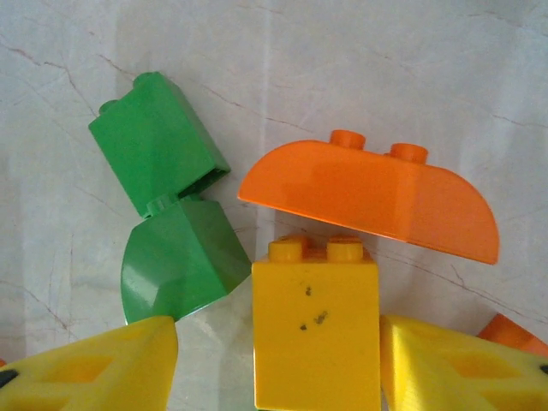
Distance from the jaw tips to the orange arched plastic brick at pixel (368, 201) along the approach axis?
Answer: 5 millimeters along the approach axis.
What is the separation between the fingertips and the yellow square plastic brick at pixel (315, 330)?
Answer: 14 millimeters from the fingertips.
Move the end effector until it points at the orange arched plastic brick at pixel (368, 201) — how far in each direction, sideways and vertical?
Answer: Move 22 millimeters right and 38 millimeters up.
